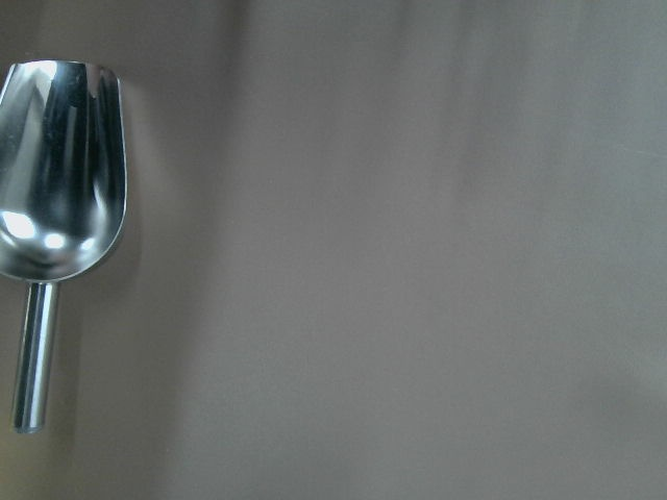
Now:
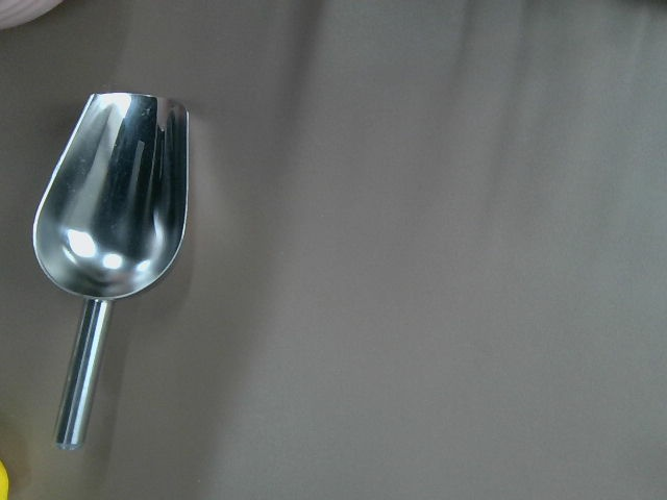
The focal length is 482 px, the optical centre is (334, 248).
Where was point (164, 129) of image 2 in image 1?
[95, 98]
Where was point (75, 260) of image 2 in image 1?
[14, 243]
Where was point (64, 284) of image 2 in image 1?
[4, 270]
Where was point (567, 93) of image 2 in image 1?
[512, 42]
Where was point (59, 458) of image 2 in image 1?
[23, 441]
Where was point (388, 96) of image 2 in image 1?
[331, 52]
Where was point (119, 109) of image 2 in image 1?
[45, 79]
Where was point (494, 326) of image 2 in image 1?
[448, 281]
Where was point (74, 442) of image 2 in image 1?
[33, 425]
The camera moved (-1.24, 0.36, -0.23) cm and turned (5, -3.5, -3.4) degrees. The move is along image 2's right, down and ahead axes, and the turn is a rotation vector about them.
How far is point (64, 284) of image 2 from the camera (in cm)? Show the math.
In image 1: (4, 270)
Lens distortion: small
Without the rotation = (4, 270) rotated by (-5, 3.5, 3.4) degrees = (42, 293)
Shift in x = 42 - 64 = -22 px
Pixels from centre = 42 - 334 = -292 px
Depth = (focal length * move right - pixels from centre * move ahead) / shift = (482 * (-1.24) - (-292) * (-0.23)) / (-22) = (-597.68 - 67.16) / (-22) = -664.84 / (-22) = 30.2 cm
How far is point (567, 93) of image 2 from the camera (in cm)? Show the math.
In image 1: (512, 42)
Lens distortion: small
Without the rotation = (512, 42) rotated by (-5, 3.5, 3.4) degrees = (551, 97)
Shift in x = 551 - 567 = -16 px
Pixels from centre = 551 - 334 = 217 px
Depth = (focal length * move right - pixels from centre * move ahead) / shift = (482 * (-1.24) - 217 * (-0.23)) / (-16) = (-597.68 - (-49.91)) / (-16) = -547.77 / (-16) = 34.2 cm
